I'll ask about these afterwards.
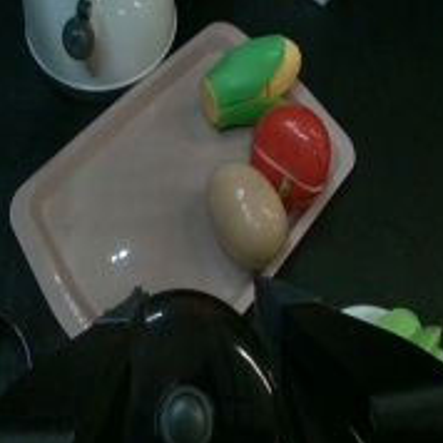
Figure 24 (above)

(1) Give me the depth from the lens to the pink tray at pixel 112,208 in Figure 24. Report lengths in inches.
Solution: 12.0 inches
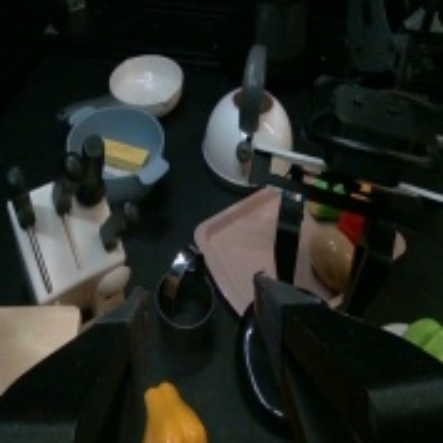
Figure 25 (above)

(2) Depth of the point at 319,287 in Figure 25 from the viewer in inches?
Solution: 17.9 inches
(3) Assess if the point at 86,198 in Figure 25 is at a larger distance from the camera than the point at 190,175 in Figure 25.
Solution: no
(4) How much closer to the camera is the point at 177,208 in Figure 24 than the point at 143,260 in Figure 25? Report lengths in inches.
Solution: 6.0 inches
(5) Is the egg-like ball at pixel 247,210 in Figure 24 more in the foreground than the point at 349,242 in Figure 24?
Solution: yes
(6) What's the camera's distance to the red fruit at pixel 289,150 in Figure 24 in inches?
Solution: 11.7 inches
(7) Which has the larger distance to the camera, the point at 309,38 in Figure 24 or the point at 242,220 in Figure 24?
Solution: the point at 309,38 in Figure 24
